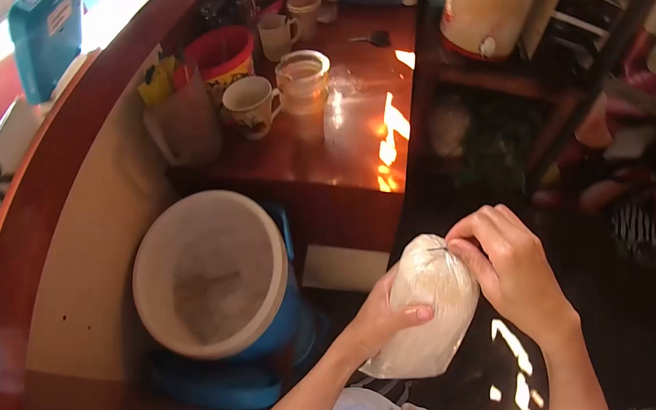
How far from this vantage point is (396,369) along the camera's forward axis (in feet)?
1.204

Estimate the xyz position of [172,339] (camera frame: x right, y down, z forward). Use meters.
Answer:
(-0.281, 0.220, 0.529)

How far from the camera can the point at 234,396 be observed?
2.393ft

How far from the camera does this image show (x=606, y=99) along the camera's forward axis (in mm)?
846

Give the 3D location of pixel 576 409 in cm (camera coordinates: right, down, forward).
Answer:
(22.8, 19.1, 22.1)

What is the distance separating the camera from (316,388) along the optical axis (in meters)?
0.343

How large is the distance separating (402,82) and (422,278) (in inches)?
25.26

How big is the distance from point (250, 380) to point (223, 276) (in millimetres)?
331

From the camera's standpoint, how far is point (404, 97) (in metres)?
0.784

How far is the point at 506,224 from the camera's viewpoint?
0.268 metres

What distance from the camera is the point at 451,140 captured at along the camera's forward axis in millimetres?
1364

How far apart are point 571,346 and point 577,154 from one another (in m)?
1.227

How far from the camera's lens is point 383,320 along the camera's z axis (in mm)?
318

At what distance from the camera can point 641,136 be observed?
915 millimetres

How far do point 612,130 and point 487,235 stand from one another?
1.162 metres

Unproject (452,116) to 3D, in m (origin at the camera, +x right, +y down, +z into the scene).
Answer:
(0.483, -0.368, 1.300)
